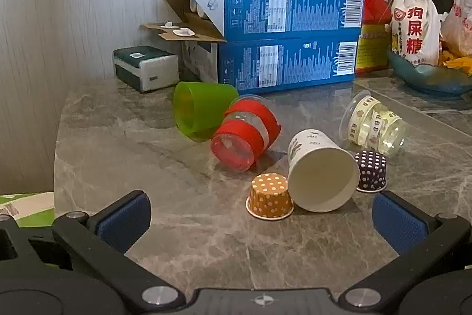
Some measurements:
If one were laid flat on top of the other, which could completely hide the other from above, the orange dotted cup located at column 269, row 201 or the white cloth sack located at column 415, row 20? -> the white cloth sack
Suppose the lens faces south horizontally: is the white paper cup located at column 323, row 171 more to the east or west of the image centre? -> west
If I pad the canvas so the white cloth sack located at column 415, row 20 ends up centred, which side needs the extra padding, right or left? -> right
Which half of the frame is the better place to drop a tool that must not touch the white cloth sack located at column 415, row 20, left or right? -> left
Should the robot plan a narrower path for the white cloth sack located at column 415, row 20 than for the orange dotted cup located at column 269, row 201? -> no
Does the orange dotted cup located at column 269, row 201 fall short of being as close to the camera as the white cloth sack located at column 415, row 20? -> no
